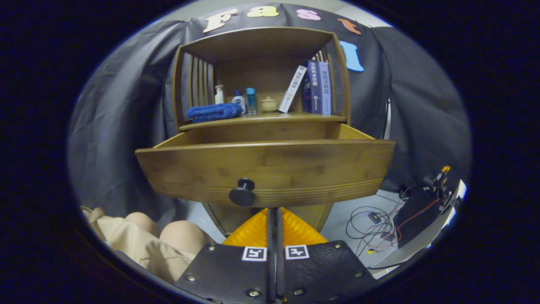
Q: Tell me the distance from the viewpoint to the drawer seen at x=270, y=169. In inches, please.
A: 8.2 in.
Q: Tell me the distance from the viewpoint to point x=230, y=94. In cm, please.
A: 63.1 cm.
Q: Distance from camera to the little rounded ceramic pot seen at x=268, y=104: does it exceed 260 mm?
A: Yes.
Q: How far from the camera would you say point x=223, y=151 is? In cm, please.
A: 19.4 cm.
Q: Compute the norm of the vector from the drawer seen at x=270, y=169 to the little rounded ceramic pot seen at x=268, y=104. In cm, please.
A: 45.2 cm.
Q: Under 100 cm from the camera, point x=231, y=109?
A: Yes.
